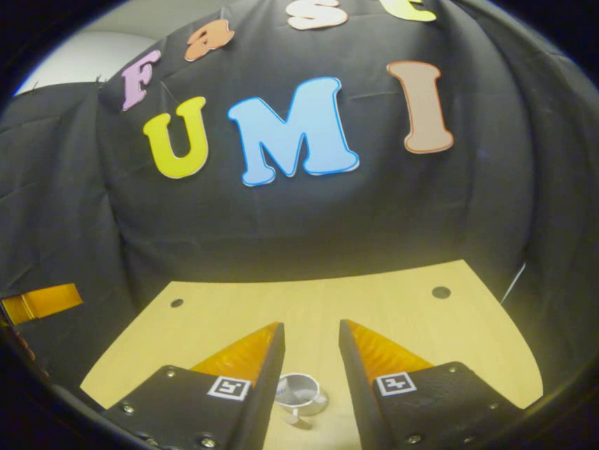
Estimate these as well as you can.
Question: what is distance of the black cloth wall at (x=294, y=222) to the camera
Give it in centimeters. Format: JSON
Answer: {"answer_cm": 67.9}

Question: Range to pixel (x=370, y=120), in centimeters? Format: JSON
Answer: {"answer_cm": 52.6}

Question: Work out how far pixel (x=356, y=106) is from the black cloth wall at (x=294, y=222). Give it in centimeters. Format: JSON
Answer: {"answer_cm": 42.6}

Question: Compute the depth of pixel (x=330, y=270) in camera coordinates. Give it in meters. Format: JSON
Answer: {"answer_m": 0.722}

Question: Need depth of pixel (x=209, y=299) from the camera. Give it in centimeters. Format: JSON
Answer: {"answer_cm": 70.7}

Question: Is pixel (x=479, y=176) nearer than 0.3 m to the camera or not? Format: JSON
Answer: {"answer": false}

